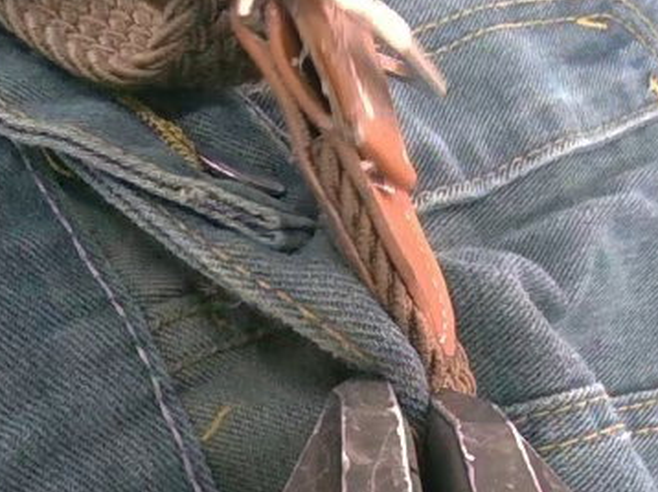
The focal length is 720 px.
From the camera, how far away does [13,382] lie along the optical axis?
10.4 centimetres

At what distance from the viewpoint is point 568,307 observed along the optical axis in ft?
0.503

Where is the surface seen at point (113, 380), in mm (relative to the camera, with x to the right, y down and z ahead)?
(-33, 20, 109)

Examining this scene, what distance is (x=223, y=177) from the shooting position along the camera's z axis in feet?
0.386

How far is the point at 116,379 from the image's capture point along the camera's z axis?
109 millimetres

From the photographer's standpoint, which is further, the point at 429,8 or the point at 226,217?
the point at 429,8

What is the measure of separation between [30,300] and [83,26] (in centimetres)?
4.6

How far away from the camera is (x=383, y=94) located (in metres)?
0.102

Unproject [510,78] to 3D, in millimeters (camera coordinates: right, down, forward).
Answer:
(43, -40, 175)

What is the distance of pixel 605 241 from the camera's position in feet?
0.544

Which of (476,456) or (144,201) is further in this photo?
(144,201)

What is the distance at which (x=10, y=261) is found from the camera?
0.113 meters

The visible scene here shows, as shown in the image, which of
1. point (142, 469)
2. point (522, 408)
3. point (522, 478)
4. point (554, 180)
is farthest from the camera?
point (554, 180)

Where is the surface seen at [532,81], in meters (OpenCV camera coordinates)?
(0.049, -0.040, 0.178)

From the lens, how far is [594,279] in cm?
16.0

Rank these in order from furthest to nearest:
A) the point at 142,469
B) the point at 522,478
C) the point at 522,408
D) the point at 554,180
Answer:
the point at 554,180 > the point at 522,408 > the point at 142,469 > the point at 522,478

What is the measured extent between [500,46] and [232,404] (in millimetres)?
113

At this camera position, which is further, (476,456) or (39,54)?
(39,54)

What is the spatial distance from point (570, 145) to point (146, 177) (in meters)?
0.108

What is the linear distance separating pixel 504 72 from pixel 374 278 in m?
0.096

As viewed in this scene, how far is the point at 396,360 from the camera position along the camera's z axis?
0.302ft

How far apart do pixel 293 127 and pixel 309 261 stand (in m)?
0.019

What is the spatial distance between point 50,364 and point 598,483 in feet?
0.314
